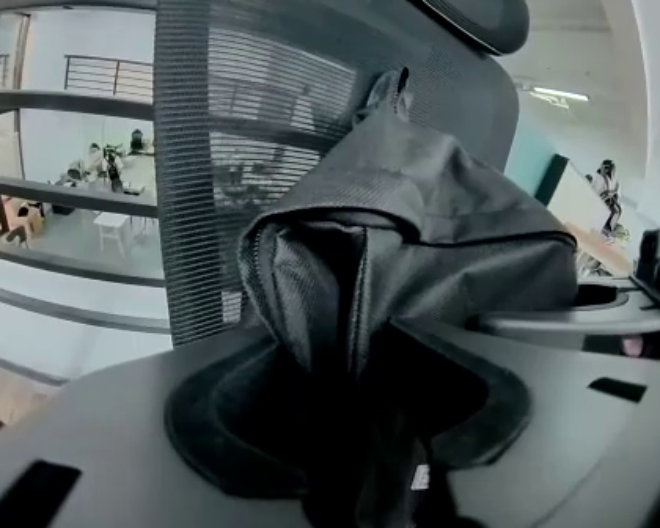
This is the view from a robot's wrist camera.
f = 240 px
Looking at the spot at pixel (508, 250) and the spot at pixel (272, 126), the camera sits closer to the spot at pixel (508, 250).
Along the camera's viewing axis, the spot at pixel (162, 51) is 9.3 cm out.
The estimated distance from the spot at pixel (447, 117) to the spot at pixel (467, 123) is 4.8 cm.
